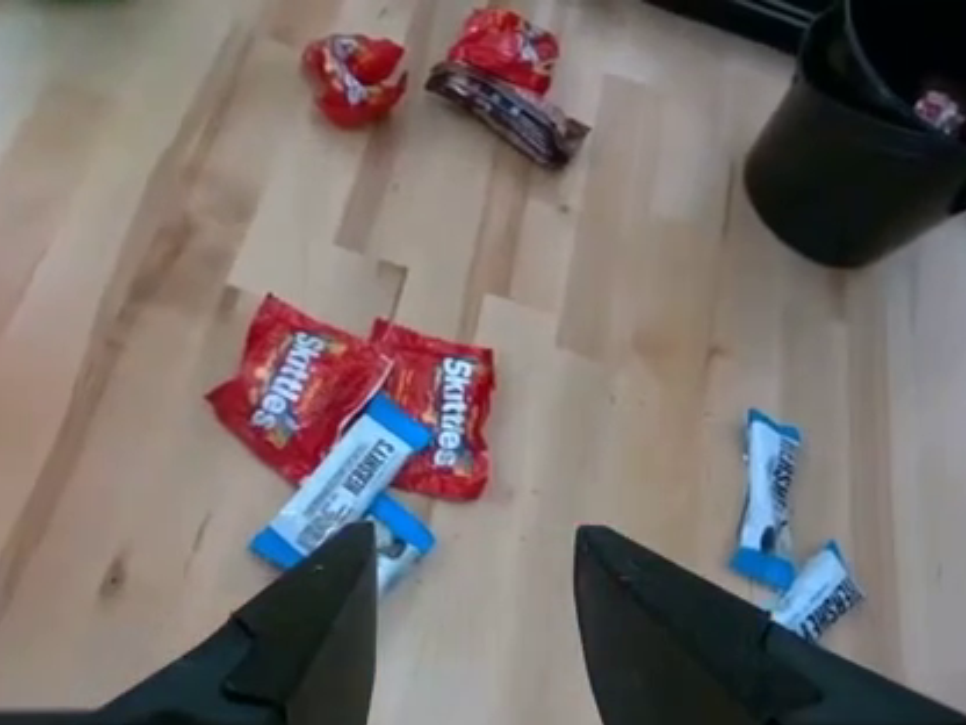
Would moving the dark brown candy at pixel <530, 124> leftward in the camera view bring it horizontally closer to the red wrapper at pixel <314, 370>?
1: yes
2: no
1: yes
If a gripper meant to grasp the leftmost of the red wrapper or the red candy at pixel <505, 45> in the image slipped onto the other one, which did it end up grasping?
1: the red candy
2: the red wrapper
1: the red candy
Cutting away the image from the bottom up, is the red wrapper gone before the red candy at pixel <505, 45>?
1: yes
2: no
1: yes
